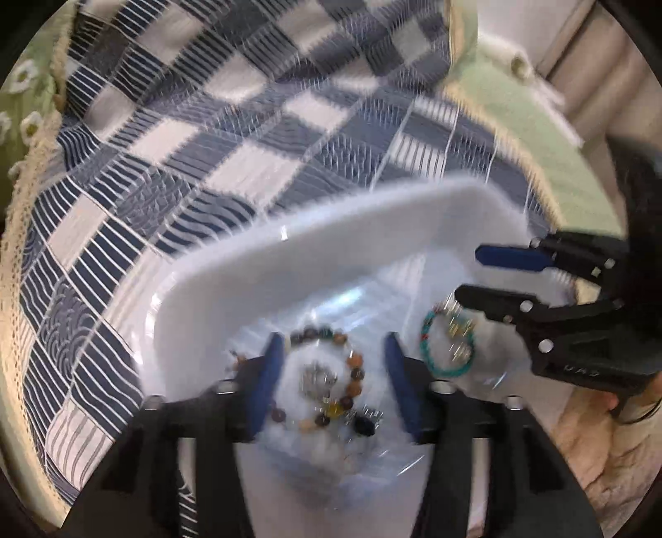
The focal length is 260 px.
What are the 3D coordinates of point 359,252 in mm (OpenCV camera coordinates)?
(20, -15, 171)

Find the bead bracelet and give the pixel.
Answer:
[326, 372]

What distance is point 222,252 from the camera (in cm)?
11.2

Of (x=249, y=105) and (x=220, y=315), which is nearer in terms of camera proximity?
(x=220, y=315)

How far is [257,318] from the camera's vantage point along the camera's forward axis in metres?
0.17

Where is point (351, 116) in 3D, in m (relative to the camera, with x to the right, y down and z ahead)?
(0.030, -0.220, 0.302)

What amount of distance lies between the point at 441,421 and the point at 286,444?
121mm

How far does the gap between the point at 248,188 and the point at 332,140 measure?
12.2 cm

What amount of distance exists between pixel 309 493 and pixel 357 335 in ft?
0.41

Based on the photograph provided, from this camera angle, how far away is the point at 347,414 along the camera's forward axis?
0.509 ft

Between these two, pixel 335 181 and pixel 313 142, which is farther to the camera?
pixel 313 142

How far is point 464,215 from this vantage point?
20.0cm

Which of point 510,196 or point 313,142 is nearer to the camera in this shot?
point 313,142

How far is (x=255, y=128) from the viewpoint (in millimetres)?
255

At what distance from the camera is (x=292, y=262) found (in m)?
0.14

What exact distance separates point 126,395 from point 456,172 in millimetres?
425

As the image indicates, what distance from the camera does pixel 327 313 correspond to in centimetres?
18.3

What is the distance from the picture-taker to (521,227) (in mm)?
174
